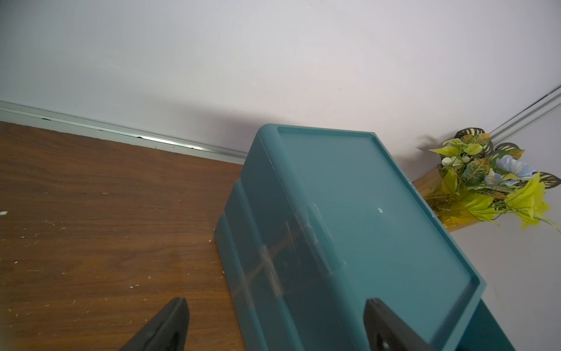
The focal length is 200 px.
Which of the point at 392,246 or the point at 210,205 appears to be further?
the point at 210,205

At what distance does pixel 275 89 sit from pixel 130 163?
27.8 centimetres

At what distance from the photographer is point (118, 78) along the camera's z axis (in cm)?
30.2

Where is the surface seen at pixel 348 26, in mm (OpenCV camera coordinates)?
(102, -226, 297)

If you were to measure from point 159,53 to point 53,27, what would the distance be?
0.375 ft

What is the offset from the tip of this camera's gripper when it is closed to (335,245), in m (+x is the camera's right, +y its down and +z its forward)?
(0.039, -0.010, 0.046)

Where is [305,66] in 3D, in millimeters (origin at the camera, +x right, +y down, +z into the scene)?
(42, -190, 334)

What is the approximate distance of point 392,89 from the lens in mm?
398

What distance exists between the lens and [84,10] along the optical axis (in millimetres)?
239

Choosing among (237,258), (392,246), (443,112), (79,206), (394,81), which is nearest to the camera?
(392,246)

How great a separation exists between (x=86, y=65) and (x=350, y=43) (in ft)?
1.308

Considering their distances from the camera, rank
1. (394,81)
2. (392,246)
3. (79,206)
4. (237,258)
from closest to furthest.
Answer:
1. (392,246)
2. (237,258)
3. (79,206)
4. (394,81)

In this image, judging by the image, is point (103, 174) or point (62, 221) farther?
point (103, 174)

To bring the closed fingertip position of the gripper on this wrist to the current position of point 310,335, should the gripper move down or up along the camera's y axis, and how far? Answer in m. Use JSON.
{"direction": "down", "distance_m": 0.055}

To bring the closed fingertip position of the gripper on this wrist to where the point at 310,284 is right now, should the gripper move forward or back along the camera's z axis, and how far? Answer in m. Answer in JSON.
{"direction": "forward", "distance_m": 0.049}

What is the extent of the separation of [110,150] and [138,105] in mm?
85

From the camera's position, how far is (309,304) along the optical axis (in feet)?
0.482

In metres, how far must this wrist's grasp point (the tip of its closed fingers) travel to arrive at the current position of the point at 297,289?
0.069

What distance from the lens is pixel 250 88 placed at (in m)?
0.349

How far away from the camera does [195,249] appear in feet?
1.003

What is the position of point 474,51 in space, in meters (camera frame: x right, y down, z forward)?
(0.360, -0.234, 0.365)

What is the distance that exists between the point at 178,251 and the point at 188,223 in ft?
0.144

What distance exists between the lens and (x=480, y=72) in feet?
1.320

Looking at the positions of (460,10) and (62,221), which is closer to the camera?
(62,221)

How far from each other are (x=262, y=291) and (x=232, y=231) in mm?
84

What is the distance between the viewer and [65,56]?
0.890 ft

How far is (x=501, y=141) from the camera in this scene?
0.558 meters
